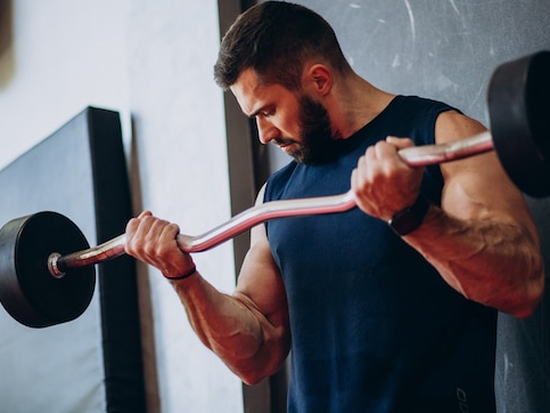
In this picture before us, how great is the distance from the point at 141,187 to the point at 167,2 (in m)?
0.61

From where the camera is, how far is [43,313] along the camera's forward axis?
1.33 meters

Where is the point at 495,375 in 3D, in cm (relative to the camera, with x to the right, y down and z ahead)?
(45, 34, 128)

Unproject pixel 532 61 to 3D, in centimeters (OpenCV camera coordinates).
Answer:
(30, -17, 72)

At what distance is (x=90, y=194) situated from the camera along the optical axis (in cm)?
204

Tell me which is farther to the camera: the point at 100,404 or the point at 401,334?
the point at 100,404

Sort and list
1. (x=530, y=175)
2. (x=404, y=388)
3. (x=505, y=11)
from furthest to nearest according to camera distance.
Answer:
(x=505, y=11) > (x=404, y=388) > (x=530, y=175)

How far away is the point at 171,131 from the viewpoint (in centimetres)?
198

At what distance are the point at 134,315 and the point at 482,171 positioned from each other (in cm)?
137

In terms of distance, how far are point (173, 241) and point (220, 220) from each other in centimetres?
61

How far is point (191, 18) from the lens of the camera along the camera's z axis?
1.93m

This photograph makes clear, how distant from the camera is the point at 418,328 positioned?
1.05 m

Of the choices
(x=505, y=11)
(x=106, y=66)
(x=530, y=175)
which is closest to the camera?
(x=530, y=175)

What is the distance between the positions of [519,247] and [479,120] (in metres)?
0.47

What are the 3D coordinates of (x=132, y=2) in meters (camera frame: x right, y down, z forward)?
(-0.49, -0.71, 2.16)

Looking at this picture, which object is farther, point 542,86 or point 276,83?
point 276,83

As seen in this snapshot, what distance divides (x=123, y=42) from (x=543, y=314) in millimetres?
1726

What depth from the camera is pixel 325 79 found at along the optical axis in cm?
130

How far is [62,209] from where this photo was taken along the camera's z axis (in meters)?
2.20

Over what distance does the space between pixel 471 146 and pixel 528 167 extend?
70 millimetres

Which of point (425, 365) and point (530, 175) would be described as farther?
point (425, 365)

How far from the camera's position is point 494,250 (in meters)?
0.86

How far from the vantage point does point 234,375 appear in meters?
1.70
